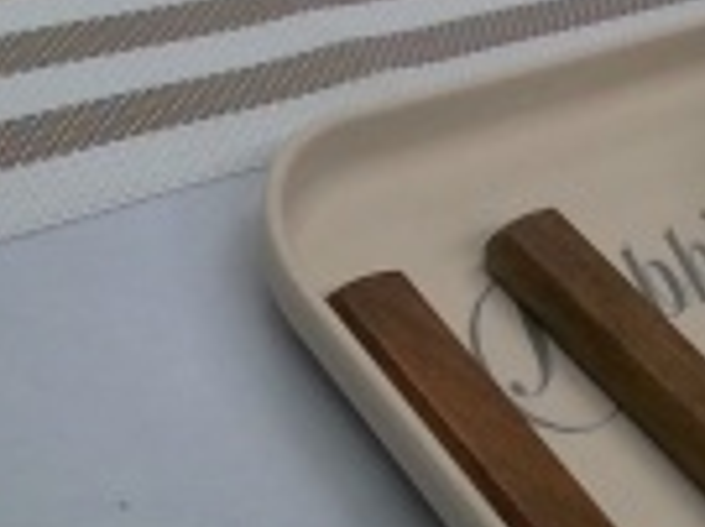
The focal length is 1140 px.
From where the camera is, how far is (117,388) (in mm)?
169

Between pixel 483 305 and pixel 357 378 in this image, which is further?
pixel 483 305

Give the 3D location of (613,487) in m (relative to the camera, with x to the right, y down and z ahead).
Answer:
(0.040, 0.035, 0.186)

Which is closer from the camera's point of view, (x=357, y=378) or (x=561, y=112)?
(x=357, y=378)

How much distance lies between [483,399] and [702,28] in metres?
0.139

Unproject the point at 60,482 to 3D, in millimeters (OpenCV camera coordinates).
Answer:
(-41, 31, 155)

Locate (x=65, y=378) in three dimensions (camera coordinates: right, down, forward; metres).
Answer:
(-0.043, 0.017, 0.167)

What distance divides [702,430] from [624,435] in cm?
1.3

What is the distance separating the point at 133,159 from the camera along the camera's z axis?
0.202 metres

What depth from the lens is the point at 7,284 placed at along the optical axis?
0.175 meters

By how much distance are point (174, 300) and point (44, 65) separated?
6.0 centimetres

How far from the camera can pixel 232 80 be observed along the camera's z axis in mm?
227

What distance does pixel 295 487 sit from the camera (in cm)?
16.7

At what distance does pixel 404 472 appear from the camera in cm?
17.5

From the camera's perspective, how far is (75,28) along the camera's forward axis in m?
0.221

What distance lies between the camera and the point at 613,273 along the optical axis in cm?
20.2

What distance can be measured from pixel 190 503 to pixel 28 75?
93 mm

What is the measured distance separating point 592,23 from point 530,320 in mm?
111

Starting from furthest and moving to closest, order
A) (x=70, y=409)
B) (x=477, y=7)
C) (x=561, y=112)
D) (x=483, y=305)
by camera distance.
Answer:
(x=477, y=7) > (x=561, y=112) > (x=483, y=305) > (x=70, y=409)

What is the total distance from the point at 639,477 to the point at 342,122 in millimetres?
78

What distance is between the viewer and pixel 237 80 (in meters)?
0.227

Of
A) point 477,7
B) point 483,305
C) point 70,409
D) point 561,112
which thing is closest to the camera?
point 70,409
